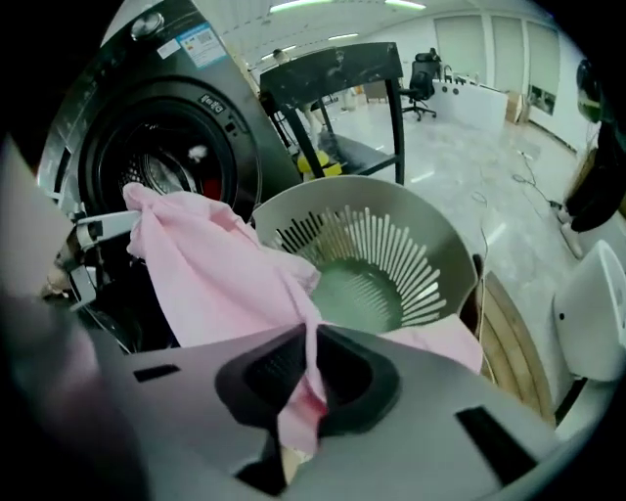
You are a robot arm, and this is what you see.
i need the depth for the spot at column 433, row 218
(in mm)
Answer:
149
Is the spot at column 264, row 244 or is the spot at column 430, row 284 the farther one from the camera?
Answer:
spot at column 264, row 244
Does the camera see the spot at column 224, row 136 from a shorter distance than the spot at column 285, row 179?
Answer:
Yes.
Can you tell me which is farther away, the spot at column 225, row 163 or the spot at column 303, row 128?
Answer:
spot at column 303, row 128
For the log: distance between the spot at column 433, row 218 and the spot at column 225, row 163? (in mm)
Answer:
413
